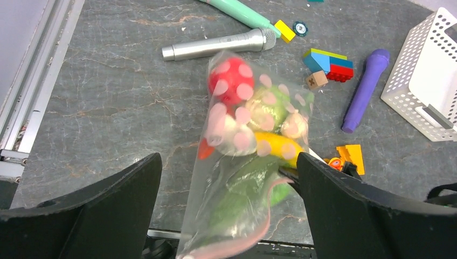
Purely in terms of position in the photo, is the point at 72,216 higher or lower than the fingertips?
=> Lower.
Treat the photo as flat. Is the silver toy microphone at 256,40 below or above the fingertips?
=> Above.
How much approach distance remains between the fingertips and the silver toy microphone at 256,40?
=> 35.3 centimetres.
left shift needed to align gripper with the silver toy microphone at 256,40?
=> No.
